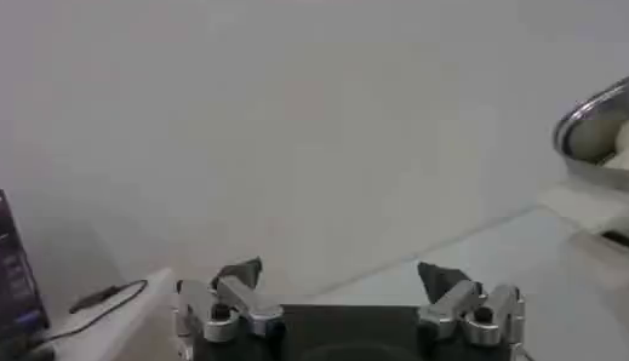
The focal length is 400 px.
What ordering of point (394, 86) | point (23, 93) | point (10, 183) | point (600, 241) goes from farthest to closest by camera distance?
point (10, 183), point (23, 93), point (394, 86), point (600, 241)

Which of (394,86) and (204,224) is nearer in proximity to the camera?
(394,86)

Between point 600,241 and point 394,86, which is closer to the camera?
point 600,241

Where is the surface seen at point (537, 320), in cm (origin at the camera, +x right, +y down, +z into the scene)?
(27.7, 17.4, 49.4)

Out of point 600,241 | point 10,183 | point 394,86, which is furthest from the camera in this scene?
point 10,183

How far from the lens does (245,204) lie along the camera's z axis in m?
0.763

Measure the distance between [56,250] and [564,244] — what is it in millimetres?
904

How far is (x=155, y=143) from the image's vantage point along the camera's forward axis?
73.9 cm

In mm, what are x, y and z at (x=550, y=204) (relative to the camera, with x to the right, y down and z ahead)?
(205, 20, 343)

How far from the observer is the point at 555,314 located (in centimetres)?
48.7

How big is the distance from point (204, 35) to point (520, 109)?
1.787 ft

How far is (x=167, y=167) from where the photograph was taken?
75.3 centimetres

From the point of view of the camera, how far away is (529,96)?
0.649 metres

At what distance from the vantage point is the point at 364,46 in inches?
25.56

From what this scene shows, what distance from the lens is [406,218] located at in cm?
74.1

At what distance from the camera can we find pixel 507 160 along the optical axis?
688 mm

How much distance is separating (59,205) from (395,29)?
721 millimetres

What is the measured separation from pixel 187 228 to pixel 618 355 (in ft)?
2.247

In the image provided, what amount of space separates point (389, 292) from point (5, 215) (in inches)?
26.60

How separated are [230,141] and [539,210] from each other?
56.0cm

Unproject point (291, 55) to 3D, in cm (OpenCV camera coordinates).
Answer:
(-3.8, -21.0, 66.4)

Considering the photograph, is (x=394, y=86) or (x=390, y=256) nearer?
(x=394, y=86)

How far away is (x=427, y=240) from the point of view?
29.58 inches
